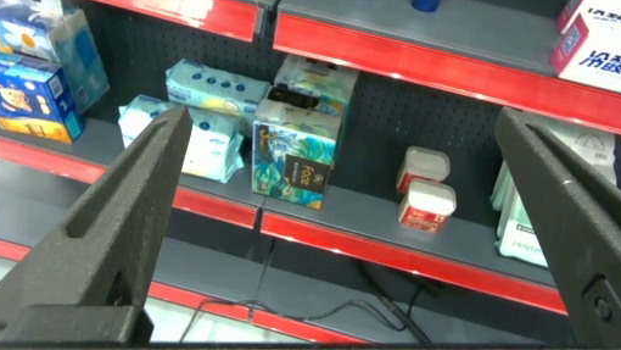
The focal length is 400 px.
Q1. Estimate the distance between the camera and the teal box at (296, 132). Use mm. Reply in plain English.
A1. About 606 millimetres from the camera.

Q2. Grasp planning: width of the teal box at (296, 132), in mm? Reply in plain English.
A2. The teal box at (296, 132): about 129 millimetres.

